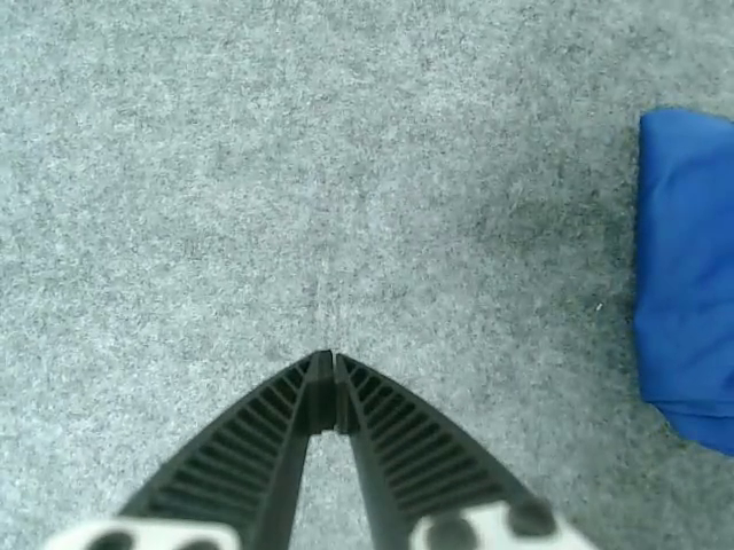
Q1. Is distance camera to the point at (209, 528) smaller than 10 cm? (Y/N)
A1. Y.

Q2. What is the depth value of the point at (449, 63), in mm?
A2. The camera is 229 mm from the point at (449, 63).

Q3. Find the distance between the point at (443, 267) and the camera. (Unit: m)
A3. 0.240 m.

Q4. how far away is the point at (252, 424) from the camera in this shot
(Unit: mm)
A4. I'd estimate 104 mm.

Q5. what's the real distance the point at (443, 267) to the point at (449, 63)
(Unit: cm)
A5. Best guess: 9.0 cm.

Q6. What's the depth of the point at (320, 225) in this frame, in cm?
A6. Close to 23.8 cm.

